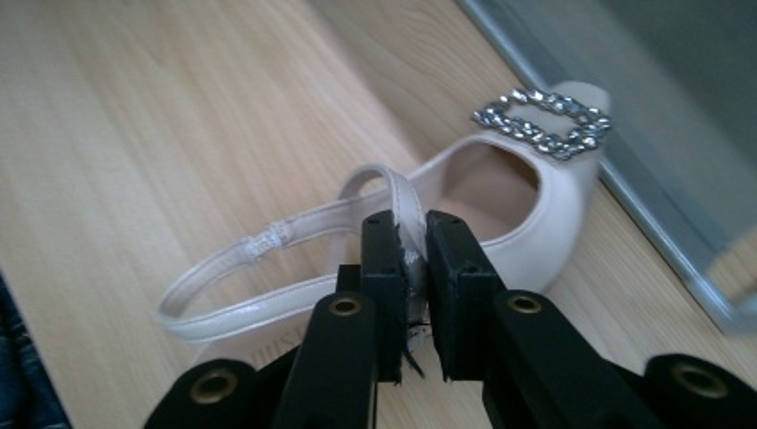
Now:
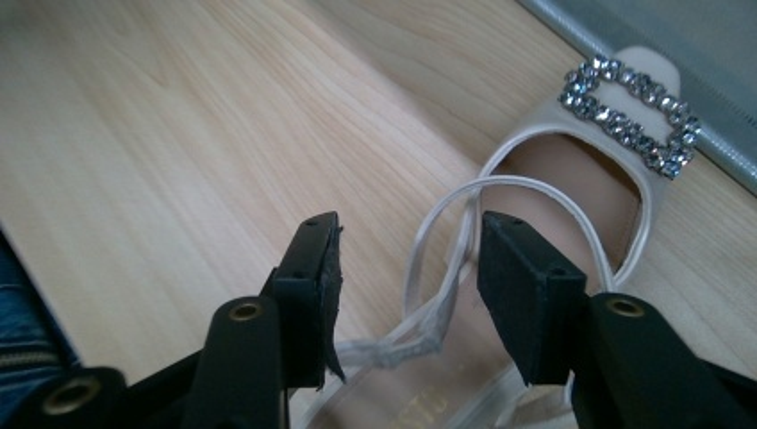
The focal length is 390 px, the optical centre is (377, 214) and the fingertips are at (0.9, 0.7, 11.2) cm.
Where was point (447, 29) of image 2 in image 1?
[438, 67]
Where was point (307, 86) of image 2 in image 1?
[305, 93]
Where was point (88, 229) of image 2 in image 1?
[55, 191]
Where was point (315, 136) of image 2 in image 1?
[304, 141]
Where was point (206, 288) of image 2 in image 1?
[173, 266]
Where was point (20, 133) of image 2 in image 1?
out of view
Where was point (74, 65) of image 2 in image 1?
[68, 25]
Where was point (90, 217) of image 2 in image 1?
[59, 178]
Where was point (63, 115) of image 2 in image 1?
[45, 70]
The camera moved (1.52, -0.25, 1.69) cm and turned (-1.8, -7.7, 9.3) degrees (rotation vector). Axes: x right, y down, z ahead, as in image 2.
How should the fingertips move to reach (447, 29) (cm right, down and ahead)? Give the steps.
Match in image 1: (438, 67)
Lens distortion: small
Corrected for the turn = (438, 67) rotated by (1.8, 7.7, -9.3) degrees = (467, 36)
Shift in x = 467 − 447 = 20 px
Pixels from centre = 467 − 377 = 90 px
Depth = (focal length × move right − pixels from centre × move ahead) / shift = (390 × 1.52 − 90 × 1.69) / 20 = (592.8 − 152.1) / 20 = 440.7 / 20 = 22.0 cm
Right of the camera = (x − centre x) × depth / focal length = (447 − 377) × 22.0 / 390 = 3.9 cm
Down from the camera = (y − centre y) × depth / focal length = (29 − 214) × 22.0 / 390 = -10.4 cm
From the fingertips = (right, down, depth) − fingertips = (3.9, -10.4, 22.0) − (0.9, 0.7, 11.2) = (3.0, -11.1, 10.8) cm
Would the fingertips close on that exact spot? no
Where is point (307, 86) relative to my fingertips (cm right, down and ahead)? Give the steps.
Match in image 1: (305, 93)
Lens distortion: small
Corrected for the turn = (305, 93) rotated by (1.8, 7.7, -9.3) degrees = (338, 91)
Shift in x = 338 − 307 = 31 px
Pixels from centre = 338 − 377 = -39 px
Depth = (focal length × move right − pixels from centre × move ahead) / shift = (390 × 1.52 − (-39) × 1.69) / 31 = (592.8 − (-65.91)) / 31 = 658.71 / 31 = 21.2 cm
Right of the camera = (x − centre x) × depth / focal length = (307 − 377) × 21.2 / 390 = -3.8 cm
Down from the camera = (y − centre y) × depth / focal length = (86 − 214) × 21.2 / 390 = -7.0 cm
From the fingertips = (right, down, depth) − fingertips = (-3.8, -7.0, 21.2) − (0.9, 0.7, 11.2) = (-4.7, -7.7, 10.0) cm
Would the fingertips close on that exact spot? no
